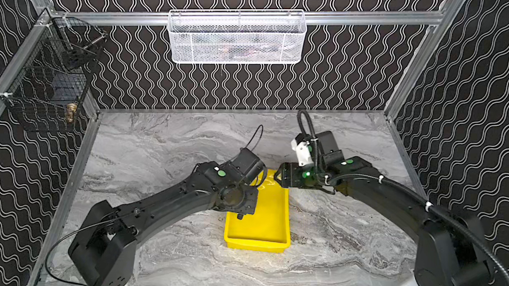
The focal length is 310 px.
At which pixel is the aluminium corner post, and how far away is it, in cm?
(437, 33), 97.2 cm
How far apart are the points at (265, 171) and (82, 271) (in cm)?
39.7
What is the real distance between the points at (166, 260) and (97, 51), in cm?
62.9
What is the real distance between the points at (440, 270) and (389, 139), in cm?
78.4
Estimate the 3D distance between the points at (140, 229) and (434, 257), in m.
0.434
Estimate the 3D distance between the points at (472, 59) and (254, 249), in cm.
79.4
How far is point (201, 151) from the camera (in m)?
1.096
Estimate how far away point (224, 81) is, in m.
1.170
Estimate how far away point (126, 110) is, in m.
1.266
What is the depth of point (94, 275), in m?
0.449
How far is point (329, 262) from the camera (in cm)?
86.8
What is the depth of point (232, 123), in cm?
119.3
